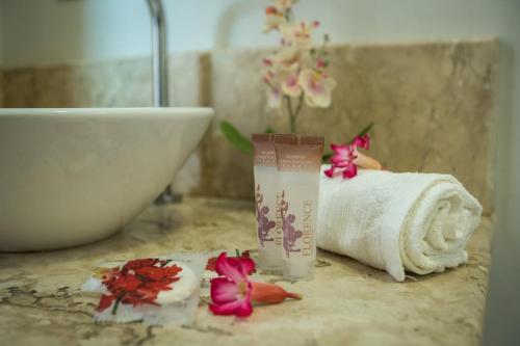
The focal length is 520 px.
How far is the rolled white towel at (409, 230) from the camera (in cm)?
61.2
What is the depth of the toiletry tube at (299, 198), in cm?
57.7
